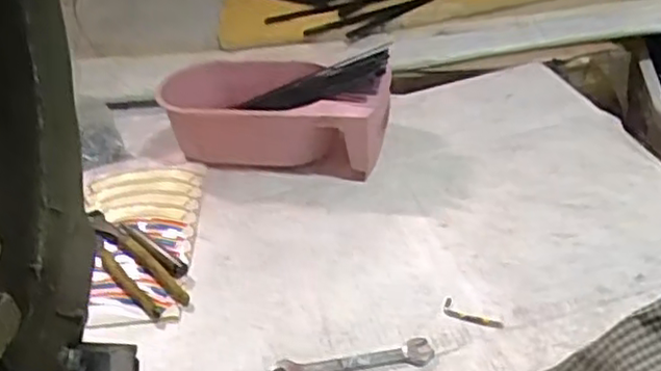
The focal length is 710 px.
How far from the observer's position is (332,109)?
0.791 meters

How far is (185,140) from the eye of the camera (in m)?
0.853

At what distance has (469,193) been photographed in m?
0.809

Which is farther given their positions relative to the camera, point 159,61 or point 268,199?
point 159,61

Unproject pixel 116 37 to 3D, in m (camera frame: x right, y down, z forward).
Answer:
(-0.320, -0.220, 1.062)

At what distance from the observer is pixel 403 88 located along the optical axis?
39.88 inches

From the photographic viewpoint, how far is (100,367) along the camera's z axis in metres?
0.220

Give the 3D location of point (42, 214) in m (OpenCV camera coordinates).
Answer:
(-0.084, 0.008, 0.206)

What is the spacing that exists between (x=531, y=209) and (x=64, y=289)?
650 mm

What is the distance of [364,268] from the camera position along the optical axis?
0.733 meters

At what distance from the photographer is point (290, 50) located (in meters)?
1.082

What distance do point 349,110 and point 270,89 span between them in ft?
0.565

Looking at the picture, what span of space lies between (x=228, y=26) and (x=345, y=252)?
1.611 ft

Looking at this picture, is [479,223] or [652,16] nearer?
[479,223]

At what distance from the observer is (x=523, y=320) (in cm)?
66.5

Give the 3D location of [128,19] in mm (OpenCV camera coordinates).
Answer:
(-303, -250, 1070)

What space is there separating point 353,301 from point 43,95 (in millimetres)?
523

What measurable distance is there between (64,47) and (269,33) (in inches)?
35.87

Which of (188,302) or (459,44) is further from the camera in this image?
(459,44)

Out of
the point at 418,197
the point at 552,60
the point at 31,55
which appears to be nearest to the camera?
the point at 31,55

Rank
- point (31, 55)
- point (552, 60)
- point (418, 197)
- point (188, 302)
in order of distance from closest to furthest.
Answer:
point (31, 55) < point (188, 302) < point (418, 197) < point (552, 60)

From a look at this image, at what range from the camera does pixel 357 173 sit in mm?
833

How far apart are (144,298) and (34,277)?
529mm
